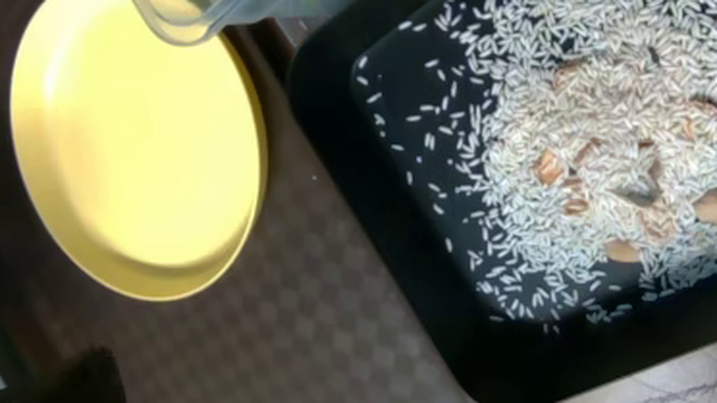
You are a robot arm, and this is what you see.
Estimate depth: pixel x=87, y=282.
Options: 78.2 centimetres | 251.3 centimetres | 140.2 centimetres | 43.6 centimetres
43.6 centimetres
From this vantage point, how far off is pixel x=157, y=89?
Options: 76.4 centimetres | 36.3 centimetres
36.3 centimetres
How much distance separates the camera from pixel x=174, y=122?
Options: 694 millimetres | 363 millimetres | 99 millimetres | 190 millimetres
363 millimetres
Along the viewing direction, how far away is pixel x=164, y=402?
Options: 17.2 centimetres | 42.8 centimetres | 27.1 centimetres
42.8 centimetres
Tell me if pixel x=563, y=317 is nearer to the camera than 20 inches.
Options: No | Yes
Yes
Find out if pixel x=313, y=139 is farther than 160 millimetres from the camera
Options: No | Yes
Yes
